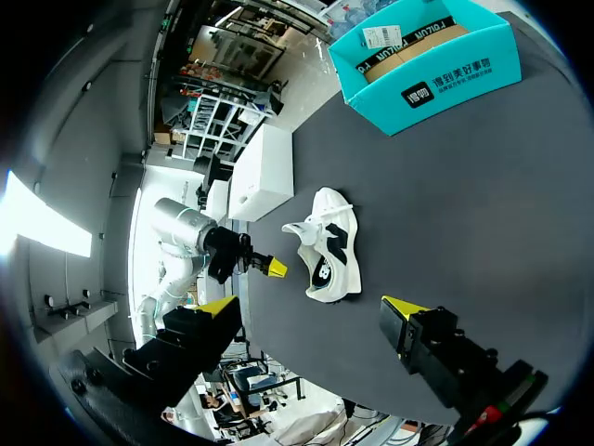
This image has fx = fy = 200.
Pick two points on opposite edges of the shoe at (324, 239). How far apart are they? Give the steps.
True size ≈ 23.8 cm
Endpoints: (312, 205), (345, 294)
Size in pixels = √((345 - 312)² + (294 - 205)²) = 95 px
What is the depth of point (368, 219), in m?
0.441
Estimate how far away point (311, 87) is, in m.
2.225
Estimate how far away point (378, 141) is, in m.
0.432
